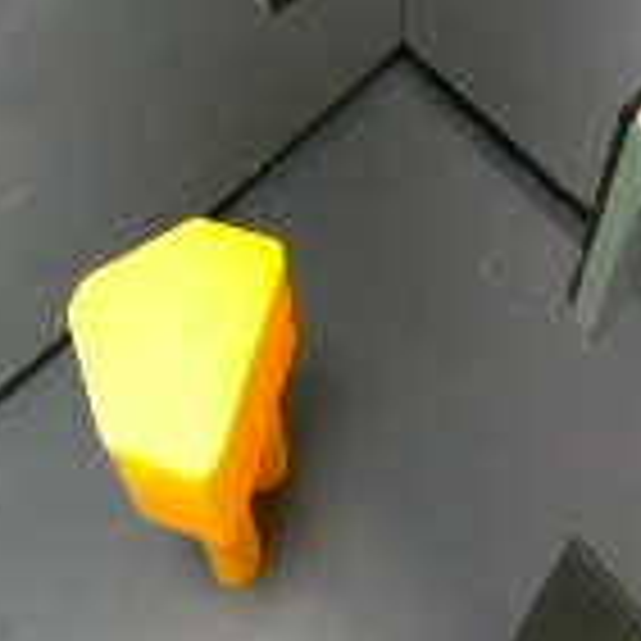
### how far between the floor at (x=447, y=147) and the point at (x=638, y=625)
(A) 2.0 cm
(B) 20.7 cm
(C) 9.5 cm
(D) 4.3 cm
B

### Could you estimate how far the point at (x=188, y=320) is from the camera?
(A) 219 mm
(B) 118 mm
A

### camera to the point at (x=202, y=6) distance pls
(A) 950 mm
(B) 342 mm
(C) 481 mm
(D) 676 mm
B

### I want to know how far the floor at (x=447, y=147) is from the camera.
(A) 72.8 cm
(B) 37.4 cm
B

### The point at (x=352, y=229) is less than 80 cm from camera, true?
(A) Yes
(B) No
A

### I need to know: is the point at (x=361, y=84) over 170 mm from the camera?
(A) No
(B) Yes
B

